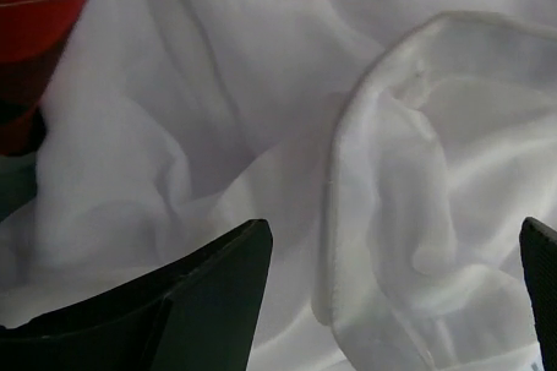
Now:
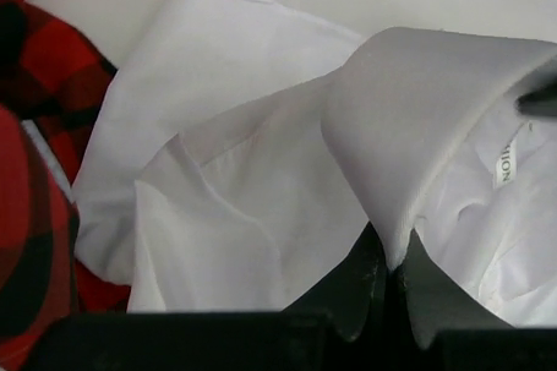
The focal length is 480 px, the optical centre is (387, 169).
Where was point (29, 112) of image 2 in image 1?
out of view
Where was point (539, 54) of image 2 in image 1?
moved
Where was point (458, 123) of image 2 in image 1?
moved
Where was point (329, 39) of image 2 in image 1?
out of view
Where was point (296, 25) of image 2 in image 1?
out of view
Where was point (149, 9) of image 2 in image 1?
out of view
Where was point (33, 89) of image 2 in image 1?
out of view
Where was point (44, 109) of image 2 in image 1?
out of view
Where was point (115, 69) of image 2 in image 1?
out of view
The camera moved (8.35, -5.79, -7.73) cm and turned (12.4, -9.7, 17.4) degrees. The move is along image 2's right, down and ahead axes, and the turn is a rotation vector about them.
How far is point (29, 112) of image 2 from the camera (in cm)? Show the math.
Same point in image 1: out of view, so can't triangulate
Estimated depth ≈ 30.8 cm
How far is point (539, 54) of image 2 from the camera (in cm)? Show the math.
Same point in image 1: it moved, so can't triangulate
Estimated depth ≈ 11.8 cm
